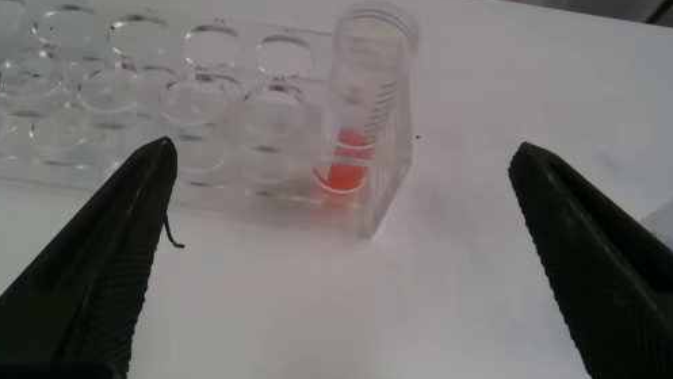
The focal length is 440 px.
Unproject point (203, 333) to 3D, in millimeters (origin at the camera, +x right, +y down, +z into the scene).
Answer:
(-63, 68, 204)

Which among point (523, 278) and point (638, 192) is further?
point (638, 192)

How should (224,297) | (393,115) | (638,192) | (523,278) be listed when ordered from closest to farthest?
(393,115), (224,297), (523,278), (638,192)

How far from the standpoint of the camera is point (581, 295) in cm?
9.4

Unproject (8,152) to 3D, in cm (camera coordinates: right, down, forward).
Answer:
(-17.8, -2.0, 22.1)

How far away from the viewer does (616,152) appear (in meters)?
0.309

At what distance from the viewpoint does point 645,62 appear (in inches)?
14.32

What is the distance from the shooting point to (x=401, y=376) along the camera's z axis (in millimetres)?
210

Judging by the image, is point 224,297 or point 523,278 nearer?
point 224,297

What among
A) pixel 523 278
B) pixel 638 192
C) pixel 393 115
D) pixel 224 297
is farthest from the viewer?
pixel 638 192

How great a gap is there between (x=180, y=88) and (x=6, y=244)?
4.76 inches

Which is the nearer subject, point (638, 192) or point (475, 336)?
point (475, 336)

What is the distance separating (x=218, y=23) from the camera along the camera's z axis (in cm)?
21.9

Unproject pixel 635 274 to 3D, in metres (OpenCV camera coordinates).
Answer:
(0.053, 0.015, 0.083)

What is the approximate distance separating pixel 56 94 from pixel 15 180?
73mm

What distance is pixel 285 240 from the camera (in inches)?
9.26

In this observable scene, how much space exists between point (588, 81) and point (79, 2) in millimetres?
349

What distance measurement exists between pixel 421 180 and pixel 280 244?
95mm

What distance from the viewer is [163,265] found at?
0.217m

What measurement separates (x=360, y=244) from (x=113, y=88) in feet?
0.483

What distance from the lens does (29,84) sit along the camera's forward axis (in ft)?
0.617

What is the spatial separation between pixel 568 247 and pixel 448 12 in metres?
0.309

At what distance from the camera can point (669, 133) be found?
0.326m
